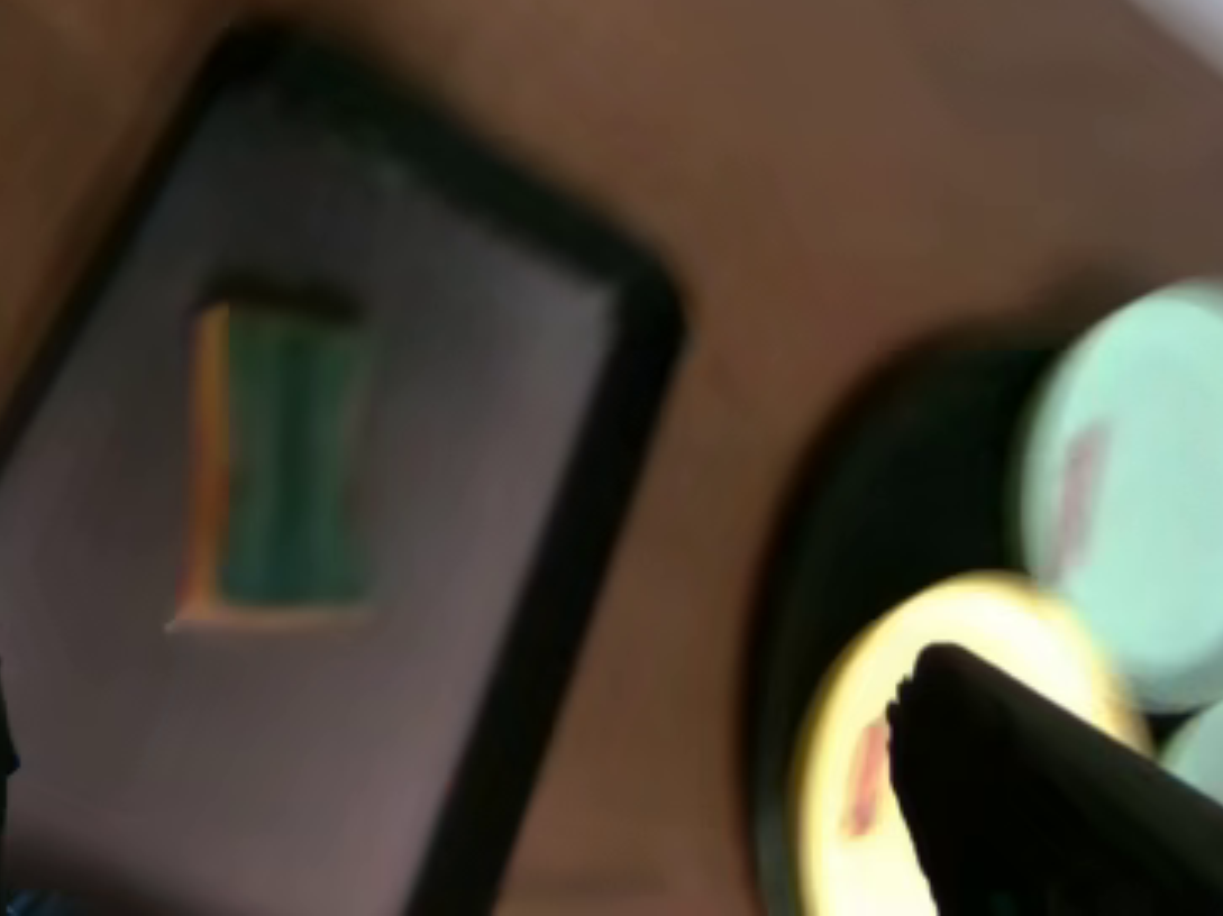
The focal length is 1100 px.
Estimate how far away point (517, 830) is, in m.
0.353
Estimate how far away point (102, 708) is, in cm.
31.4
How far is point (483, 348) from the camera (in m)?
0.388
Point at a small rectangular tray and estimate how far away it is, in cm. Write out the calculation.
Location: (277, 776)
Opposite edges: (28, 380), (565, 689)
Span in pixels = √((565 − 28)² + (689 − 380)²) = 620 px
True span ≈ 19.4 cm
Depth = focal length × true span ÷ span in pixels = 1100 × 19.4 ÷ 620 = 34.4 cm
